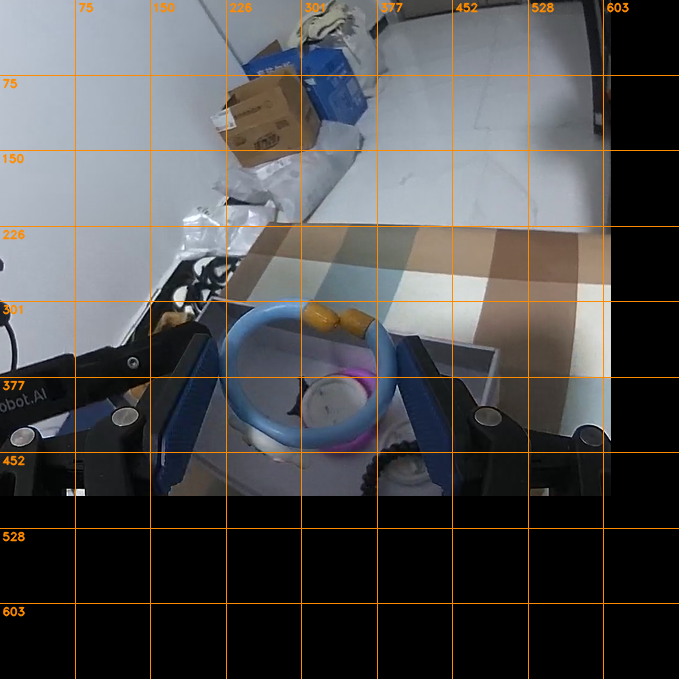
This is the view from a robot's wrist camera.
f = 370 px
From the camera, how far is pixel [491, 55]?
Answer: 1.3 m.
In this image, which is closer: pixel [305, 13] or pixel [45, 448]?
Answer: Pixel [45, 448].
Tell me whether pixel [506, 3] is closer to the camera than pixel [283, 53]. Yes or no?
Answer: No.
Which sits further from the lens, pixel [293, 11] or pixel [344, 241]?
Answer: Pixel [293, 11].
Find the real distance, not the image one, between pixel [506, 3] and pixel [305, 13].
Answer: 1.3 m.
